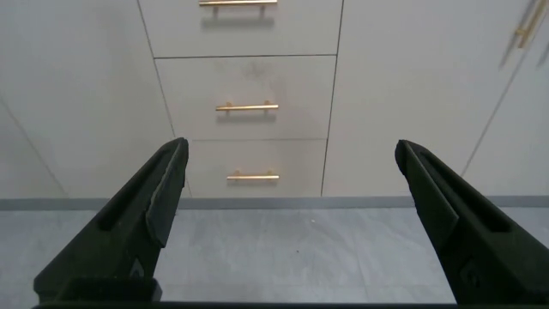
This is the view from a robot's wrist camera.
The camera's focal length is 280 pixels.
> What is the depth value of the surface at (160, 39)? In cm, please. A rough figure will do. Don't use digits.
Fifty-nine centimetres
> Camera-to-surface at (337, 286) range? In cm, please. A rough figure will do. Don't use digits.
Seventy-seven centimetres
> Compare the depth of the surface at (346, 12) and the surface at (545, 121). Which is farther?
The surface at (545, 121)
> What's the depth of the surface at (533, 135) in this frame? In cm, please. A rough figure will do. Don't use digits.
Seventy-eight centimetres
